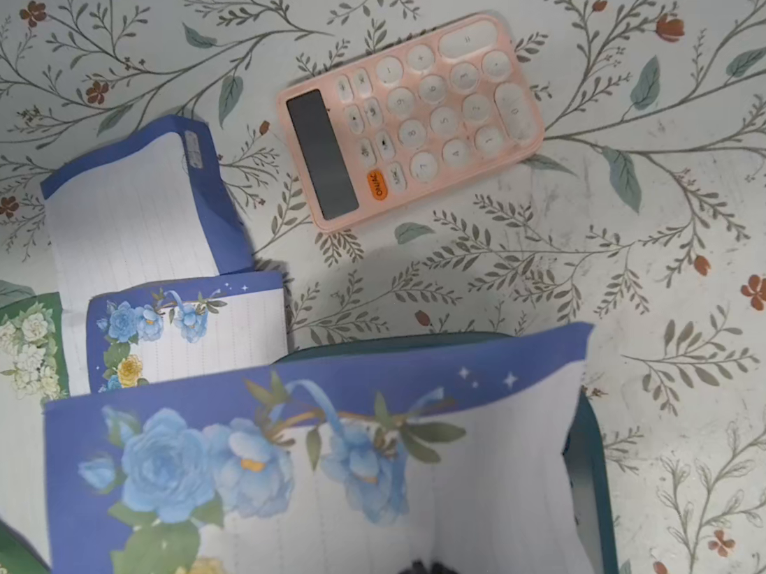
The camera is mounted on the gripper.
Check whether the peach calculator measures more than 20 cm from side to side.
no

Give an estimate of the overall length of the peach calculator. In cm, please. No need to be exact. Tell me briefly.
At its longest, the peach calculator measures roughly 14 cm.

What's the distance to the peach calculator from the camera position, in cm? No need to be exact. Tell me briefly.
The distance from the camera to the peach calculator is 27 cm.

